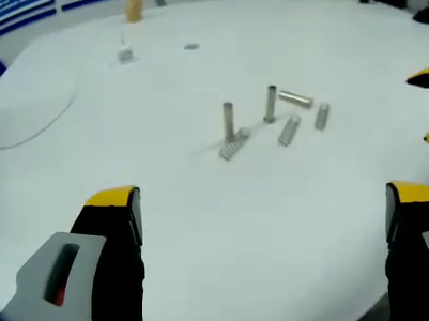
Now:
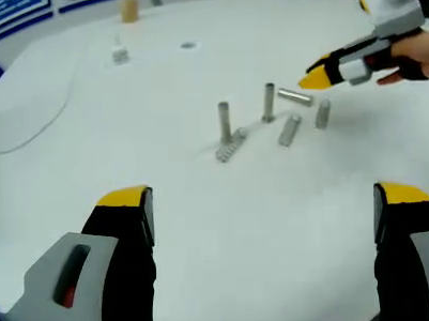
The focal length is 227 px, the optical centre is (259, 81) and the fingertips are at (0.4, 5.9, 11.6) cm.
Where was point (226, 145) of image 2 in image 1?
[230, 144]
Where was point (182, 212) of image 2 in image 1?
[185, 207]
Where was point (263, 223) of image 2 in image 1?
[264, 218]
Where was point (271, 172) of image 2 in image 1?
[272, 170]
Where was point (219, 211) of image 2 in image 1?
[222, 206]
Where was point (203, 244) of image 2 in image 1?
[206, 238]
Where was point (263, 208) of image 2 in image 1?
[264, 204]
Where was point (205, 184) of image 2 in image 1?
[209, 181]
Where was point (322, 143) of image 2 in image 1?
[322, 144]
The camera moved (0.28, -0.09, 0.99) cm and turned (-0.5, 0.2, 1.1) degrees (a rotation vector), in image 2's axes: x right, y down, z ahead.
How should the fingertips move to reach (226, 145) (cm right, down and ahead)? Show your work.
In image 1: (230, 144)
Lens distortion: small
With the camera's turn undone = (230, 144) rotated by (0.5, -0.2, -1.1) degrees = (230, 142)
Parallax in x = 230 - 226 = 4 px, too small to triangulate
Estimated depth ≈ 27.4 cm
Right of the camera ≈ -4.0 cm
Down from the camera ≈ 8.0 cm
Offset = (right, down, depth) - fingertips = (-4.0, 8.0, 27.4) - (0.4, 5.9, 11.6) = (-4.4, 2.1, 15.8) cm
Would the fingertips close on that exact spot? no
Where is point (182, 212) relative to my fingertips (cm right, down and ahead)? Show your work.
In image 1: (185, 207)
Lens distortion: too large to triangulate
Estimated depth ≈ 19.1 cm
Right of the camera ≈ -7.7 cm
Down from the camera ≈ 13.1 cm
Offset = (right, down, depth) - fingertips = (-7.7, 13.1, 19.1) - (0.4, 5.9, 11.6) = (-8.1, 7.2, 7.5) cm
Would the fingertips close on that exact spot? no
